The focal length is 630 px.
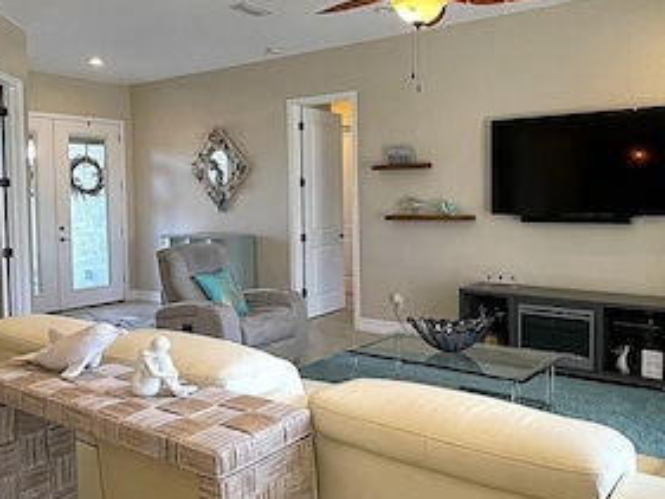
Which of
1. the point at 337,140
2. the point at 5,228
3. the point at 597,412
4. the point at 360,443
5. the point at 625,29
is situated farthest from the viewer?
the point at 337,140

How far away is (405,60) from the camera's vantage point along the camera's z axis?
538 cm

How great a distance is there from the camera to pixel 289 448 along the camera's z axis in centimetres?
155

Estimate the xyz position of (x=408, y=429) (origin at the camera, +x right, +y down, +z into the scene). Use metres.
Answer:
(0.18, 0.40, 1.42)

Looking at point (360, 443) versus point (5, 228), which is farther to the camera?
point (5, 228)

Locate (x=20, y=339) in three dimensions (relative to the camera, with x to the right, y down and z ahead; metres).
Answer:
(-1.19, 0.34, 2.54)

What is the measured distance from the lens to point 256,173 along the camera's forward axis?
6698mm

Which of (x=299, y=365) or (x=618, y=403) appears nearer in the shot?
(x=618, y=403)

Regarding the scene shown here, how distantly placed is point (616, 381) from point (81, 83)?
645cm

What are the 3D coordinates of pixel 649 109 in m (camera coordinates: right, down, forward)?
(2.22, -0.97, 4.16)

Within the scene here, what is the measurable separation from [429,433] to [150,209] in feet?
22.8

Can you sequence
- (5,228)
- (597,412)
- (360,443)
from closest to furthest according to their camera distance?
(360,443), (597,412), (5,228)

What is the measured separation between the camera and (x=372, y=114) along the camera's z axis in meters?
5.66

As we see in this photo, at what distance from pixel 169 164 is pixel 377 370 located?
4.29 meters

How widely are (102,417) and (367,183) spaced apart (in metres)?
4.40

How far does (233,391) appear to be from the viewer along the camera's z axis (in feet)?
5.86

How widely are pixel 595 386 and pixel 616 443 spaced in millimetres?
3062

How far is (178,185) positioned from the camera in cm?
749

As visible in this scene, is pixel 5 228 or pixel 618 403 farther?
pixel 5 228

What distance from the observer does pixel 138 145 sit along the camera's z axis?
786 cm

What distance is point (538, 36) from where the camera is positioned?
463 centimetres

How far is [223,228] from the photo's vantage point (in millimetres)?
7087

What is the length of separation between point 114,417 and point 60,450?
87 cm
